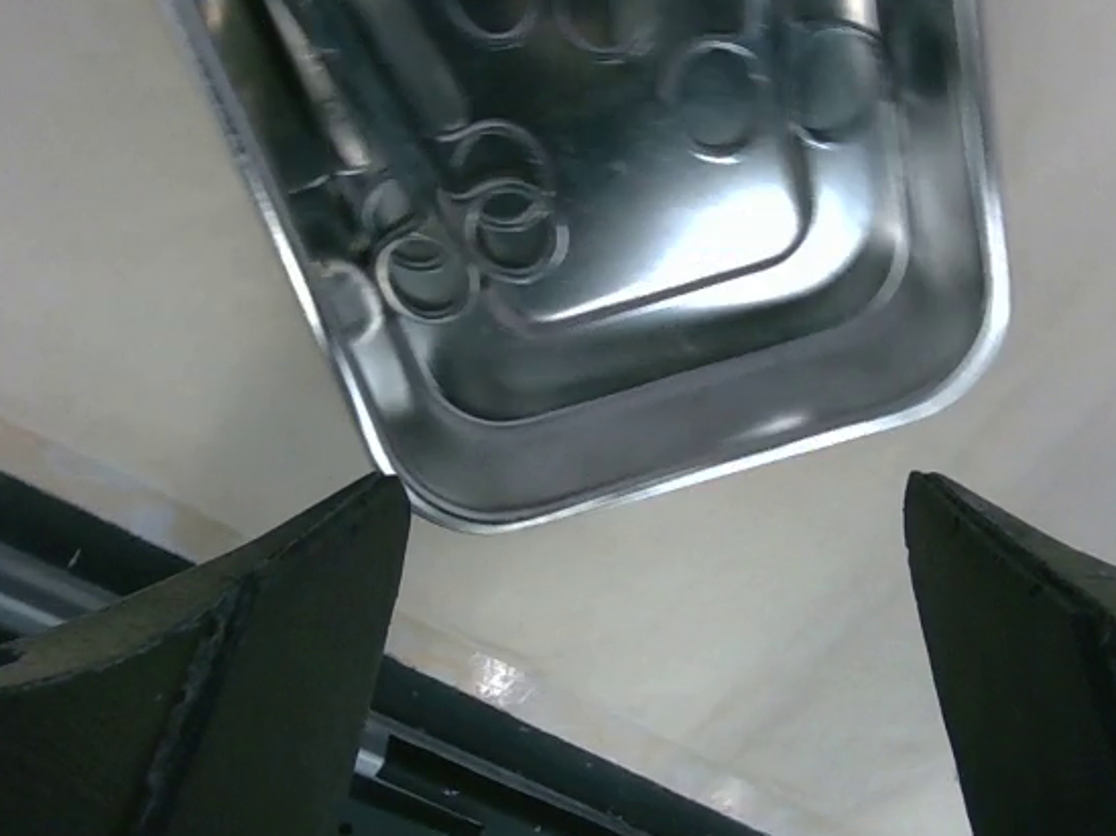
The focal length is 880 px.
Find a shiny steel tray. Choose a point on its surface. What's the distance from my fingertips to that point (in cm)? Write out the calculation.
Where the fingertips would meet: pixel (652, 493), depth: about 14.9 cm
Shiny steel tray: pixel (598, 104), depth: about 22.3 cm
Ahead = object depth - fingertip depth = 22.3 - 14.9 = 7.4 cm
Right of the fingertips: about -1.4 cm
Down from the fingertips: about -8.9 cm
Straight-line distance = sqrt(ahead^2 + right^2 + down^2) = sqrt(7.4^2 + (-1.4)^2 + (-8.9)^2) = 11.7 cm
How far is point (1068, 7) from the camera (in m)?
0.226
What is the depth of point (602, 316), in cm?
24.7
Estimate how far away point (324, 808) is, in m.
0.112
